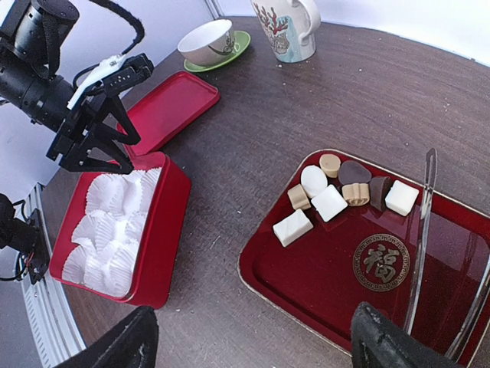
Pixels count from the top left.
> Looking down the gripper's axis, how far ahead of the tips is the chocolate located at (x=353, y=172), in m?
around 0.170 metres
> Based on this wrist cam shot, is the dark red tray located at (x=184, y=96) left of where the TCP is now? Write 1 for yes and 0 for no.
1
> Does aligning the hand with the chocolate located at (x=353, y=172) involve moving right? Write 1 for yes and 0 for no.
1
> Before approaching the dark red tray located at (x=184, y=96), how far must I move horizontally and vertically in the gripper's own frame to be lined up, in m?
left 0.124 metres, up 0.050 metres
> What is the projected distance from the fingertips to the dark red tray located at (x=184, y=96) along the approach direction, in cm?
around 42.9 centimetres
